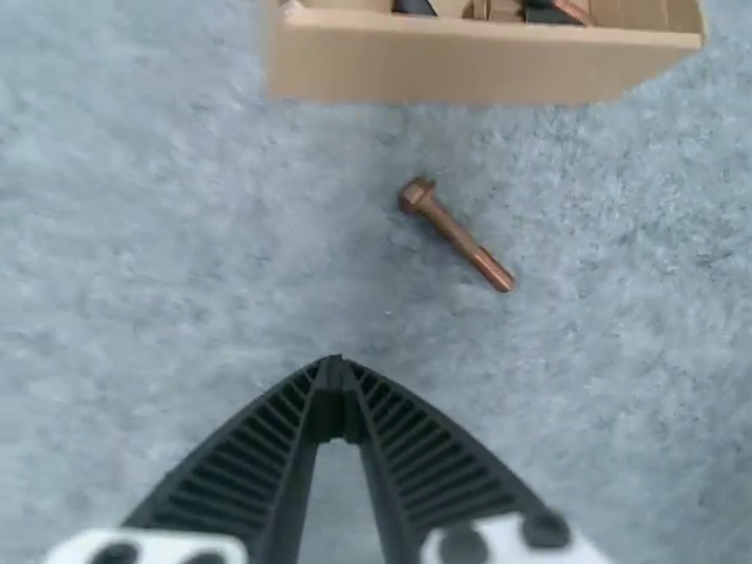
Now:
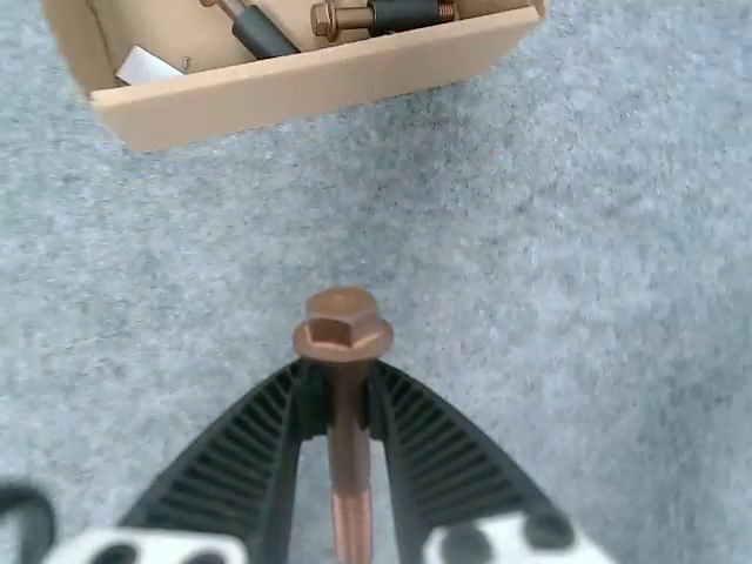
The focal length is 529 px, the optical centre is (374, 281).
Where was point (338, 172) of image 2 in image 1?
[458, 164]
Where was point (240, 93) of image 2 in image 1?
[412, 51]
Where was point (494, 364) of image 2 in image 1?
[572, 391]
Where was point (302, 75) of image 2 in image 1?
[478, 46]
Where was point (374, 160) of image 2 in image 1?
[493, 160]
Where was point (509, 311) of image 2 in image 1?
[596, 339]
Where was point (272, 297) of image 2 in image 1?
[370, 272]
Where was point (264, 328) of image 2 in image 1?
[357, 302]
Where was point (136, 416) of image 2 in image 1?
[210, 366]
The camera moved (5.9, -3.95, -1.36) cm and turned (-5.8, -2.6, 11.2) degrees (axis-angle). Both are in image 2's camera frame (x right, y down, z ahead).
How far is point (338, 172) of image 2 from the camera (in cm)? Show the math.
Match in image 1: (458, 164)
Lens distortion: small
With the camera's turn undone = (458, 164) rotated by (5.8, 2.6, -11.2) degrees = (455, 88)
Disparity in x = 455 - 338 = 117 px
Pixels from centre = 455 - 374 = 81 px
Depth = (focal length * move right - pixels from centre * move ahead) / disparity = (529 * 5.9 - 81 * (-1.36)) / 117 = (3121.1 - (-110.16)) / 117 = 3231.26 / 117 = 27.6 cm
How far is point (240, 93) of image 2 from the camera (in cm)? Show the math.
Match in image 1: (412, 51)
Lens distortion: small
With the camera's turn undone = (412, 51) rotated by (5.8, 2.6, -11.2) degrees = (385, -22)
Disparity in x = 385 - 240 = 145 px
Pixels from centre = 385 - 374 = 11 px
Depth = (focal length * move right - pixels from centre * move ahead) / disparity = (529 * 5.9 - 11 * (-1.36)) / 145 = (3121.1 - (-14.96)) / 145 = 3136.06 / 145 = 21.6 cm
